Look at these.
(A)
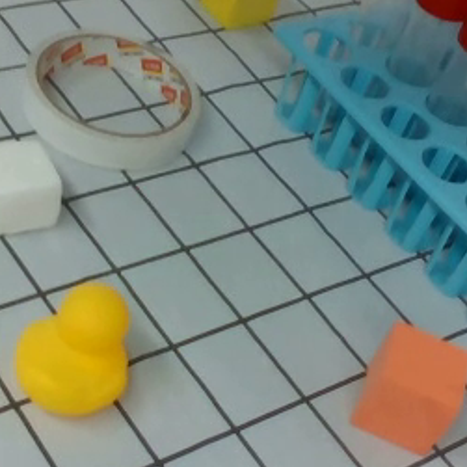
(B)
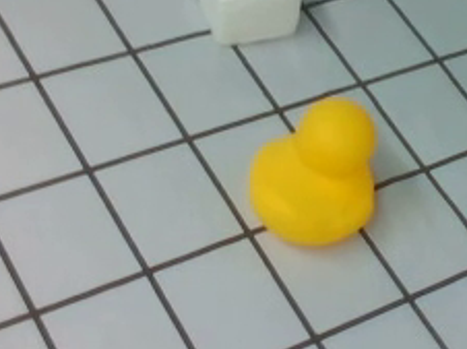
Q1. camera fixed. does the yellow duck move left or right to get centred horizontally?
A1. left

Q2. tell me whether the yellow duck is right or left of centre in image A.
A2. left

